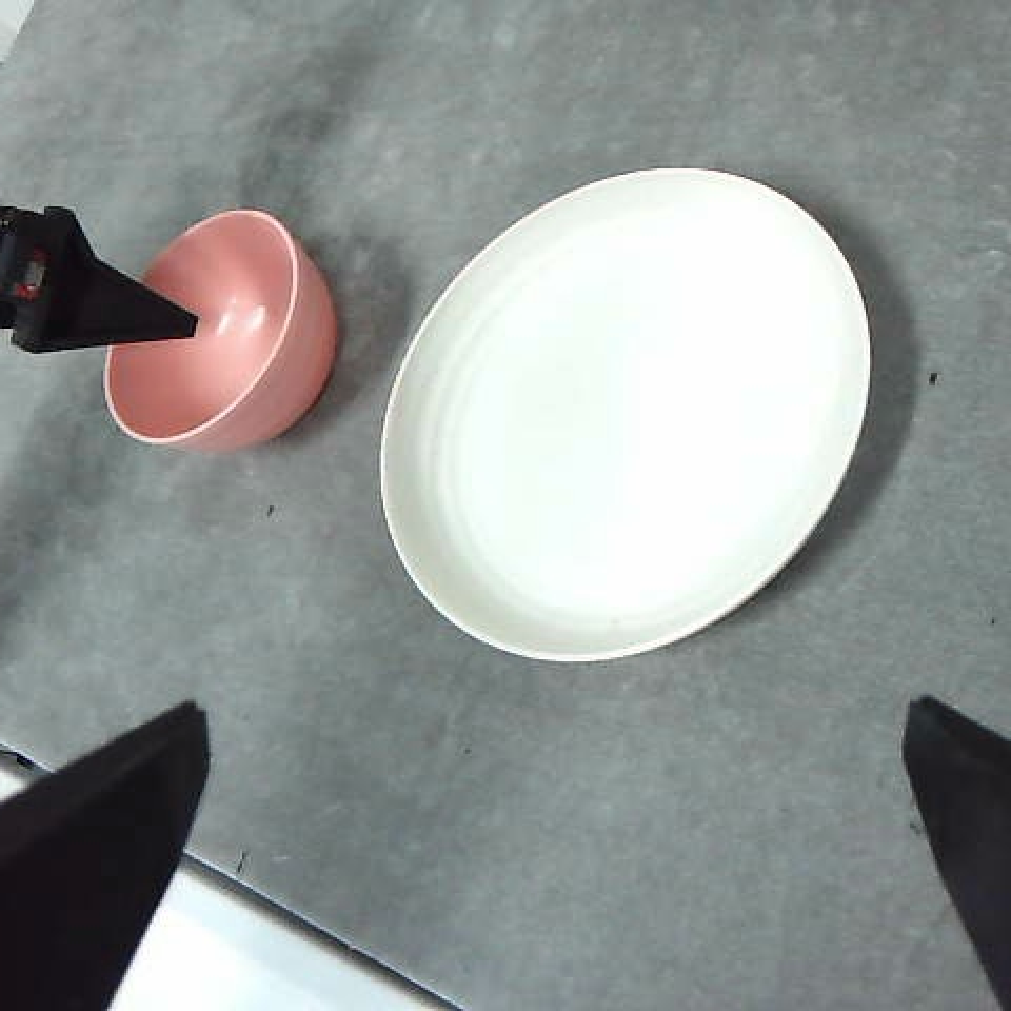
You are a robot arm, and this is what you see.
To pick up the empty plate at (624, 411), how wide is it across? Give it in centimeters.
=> Maybe 20 centimeters.
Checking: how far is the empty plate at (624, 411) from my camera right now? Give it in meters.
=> The camera is 0.37 meters from the empty plate at (624, 411).
